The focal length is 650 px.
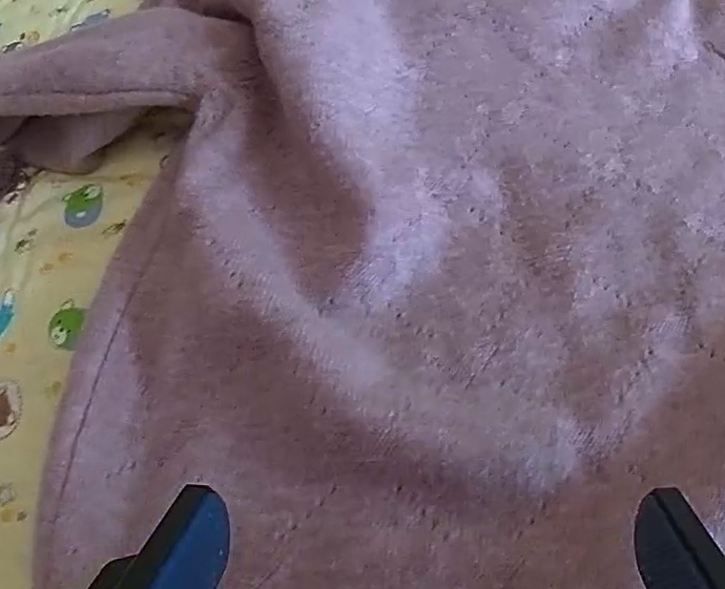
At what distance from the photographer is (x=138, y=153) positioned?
1.008 feet

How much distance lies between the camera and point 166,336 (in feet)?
0.717

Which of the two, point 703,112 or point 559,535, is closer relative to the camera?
point 559,535

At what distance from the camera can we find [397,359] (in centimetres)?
20.4

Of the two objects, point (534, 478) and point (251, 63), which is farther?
point (251, 63)

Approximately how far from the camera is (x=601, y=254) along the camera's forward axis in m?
0.225

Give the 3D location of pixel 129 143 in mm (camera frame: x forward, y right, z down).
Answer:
(312, -120, -78)

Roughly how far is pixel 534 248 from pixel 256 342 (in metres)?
0.105

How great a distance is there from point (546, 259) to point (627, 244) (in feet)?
0.107

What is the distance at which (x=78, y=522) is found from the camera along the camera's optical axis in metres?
0.176

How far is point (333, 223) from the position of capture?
0.233 meters

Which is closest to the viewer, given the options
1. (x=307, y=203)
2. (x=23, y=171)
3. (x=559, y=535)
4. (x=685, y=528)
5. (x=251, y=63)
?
(x=685, y=528)

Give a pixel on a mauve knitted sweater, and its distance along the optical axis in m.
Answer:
(551, 269), 0.224 m

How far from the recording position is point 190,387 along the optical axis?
0.685ft

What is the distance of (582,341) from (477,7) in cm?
19.3

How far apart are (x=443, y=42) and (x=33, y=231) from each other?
0.220 m

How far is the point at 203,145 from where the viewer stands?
0.254 meters

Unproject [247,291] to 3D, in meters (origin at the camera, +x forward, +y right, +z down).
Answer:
(0.213, -0.038, -0.001)
